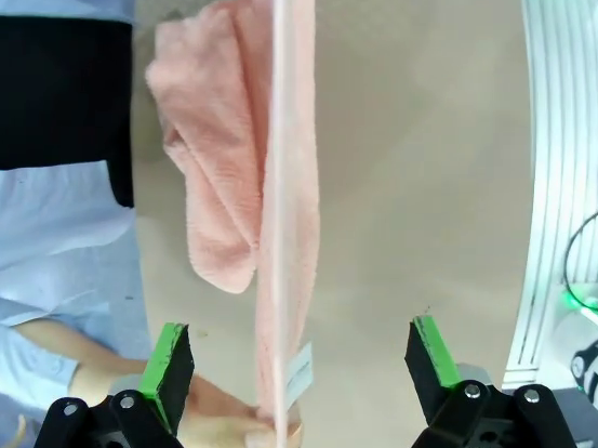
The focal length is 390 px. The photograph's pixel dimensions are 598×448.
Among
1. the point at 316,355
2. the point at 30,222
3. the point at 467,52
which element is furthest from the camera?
the point at 316,355

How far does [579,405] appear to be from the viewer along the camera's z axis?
1445 mm

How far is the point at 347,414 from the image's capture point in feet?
1.954

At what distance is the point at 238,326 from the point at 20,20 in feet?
1.755

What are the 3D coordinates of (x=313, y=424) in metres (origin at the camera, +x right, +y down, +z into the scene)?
(0.024, 0.343, 0.610)

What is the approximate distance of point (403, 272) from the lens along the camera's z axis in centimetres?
53.5

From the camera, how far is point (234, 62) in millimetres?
495

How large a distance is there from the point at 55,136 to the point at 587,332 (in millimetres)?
910

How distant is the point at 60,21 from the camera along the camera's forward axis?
39.2 centimetres

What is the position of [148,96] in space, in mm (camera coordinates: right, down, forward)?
(-232, -195, 552)

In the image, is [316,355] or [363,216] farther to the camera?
[316,355]

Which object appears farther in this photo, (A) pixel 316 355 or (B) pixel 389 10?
(A) pixel 316 355

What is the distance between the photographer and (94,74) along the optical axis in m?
0.479

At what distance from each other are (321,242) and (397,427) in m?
0.348

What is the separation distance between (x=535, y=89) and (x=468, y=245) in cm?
33.0

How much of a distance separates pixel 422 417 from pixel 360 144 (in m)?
0.449

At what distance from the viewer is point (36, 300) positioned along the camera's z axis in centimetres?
40.5

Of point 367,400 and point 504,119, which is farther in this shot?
point 367,400

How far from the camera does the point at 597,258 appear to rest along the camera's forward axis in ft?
2.000

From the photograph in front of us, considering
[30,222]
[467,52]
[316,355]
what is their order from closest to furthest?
[30,222] → [467,52] → [316,355]

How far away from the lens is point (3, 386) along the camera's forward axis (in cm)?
24.8

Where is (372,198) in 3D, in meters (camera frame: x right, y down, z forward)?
(0.100, -0.034, 0.524)

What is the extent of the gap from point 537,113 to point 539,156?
0.078 m
